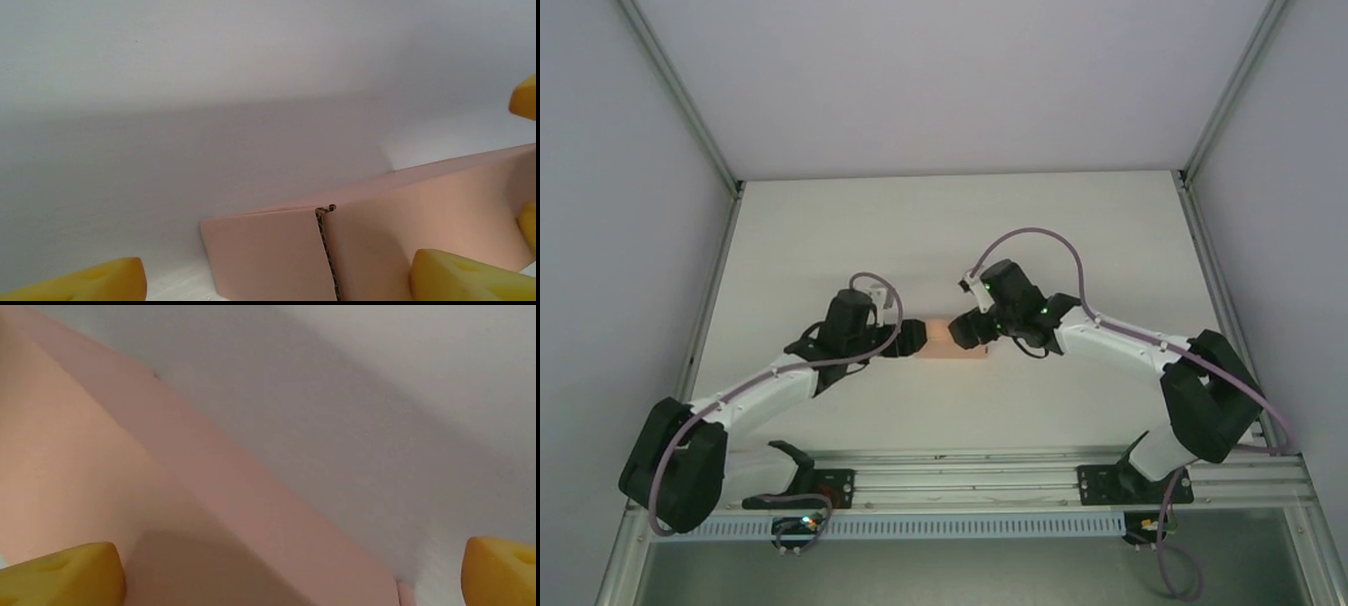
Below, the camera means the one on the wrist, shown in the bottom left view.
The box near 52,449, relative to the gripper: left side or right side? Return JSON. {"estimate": "left"}
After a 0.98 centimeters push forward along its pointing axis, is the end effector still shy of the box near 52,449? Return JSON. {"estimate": true}
